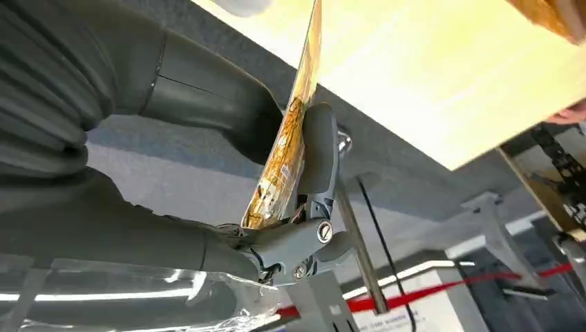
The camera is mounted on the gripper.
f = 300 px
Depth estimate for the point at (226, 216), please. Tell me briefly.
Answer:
Roughly 2.2 metres from the viewpoint.
